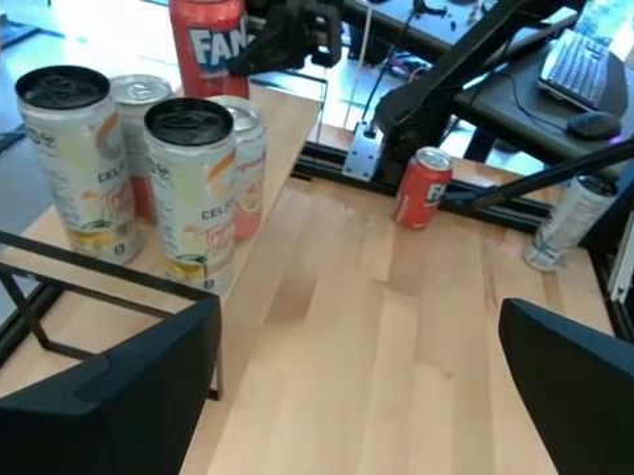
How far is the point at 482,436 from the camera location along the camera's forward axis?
46.2 centimetres

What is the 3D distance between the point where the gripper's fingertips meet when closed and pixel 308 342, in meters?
0.417

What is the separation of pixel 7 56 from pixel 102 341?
2.894 meters

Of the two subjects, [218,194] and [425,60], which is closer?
[218,194]

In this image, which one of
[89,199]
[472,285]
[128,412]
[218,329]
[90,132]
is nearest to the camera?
[128,412]

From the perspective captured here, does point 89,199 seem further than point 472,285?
No

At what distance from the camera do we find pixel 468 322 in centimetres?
56.8

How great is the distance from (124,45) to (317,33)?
298.2 cm

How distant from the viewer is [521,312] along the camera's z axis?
0.095 metres

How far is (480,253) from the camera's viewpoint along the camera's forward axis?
2.183 ft

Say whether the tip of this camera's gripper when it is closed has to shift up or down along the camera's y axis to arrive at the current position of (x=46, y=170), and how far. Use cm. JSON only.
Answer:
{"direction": "up", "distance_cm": 6.6}

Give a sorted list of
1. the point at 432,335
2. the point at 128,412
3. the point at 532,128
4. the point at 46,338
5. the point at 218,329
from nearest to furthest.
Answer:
the point at 128,412, the point at 218,329, the point at 46,338, the point at 432,335, the point at 532,128

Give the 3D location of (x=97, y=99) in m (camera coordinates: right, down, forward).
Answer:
(-0.140, -0.088, 0.270)

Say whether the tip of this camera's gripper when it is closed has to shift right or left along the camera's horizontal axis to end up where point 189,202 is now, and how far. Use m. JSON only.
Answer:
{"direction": "left", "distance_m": 0.093}

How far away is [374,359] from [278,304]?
13.8 centimetres

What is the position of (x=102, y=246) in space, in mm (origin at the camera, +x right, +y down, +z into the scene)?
(-172, 7, 340)

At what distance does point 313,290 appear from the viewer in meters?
0.568

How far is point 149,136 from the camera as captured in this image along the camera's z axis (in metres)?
0.253

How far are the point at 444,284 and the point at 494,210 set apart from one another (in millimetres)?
198

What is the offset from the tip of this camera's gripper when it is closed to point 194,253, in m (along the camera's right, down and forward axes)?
(-0.099, -0.008, 0.203)

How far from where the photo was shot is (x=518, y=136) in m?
0.852

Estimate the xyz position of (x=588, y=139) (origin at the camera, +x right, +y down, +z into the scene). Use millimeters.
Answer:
(531, -192, 832)

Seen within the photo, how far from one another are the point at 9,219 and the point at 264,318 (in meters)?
1.642

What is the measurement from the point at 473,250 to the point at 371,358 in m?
0.270

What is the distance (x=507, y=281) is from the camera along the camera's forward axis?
0.633m

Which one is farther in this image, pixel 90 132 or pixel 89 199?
pixel 89 199

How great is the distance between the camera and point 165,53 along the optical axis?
2859 millimetres
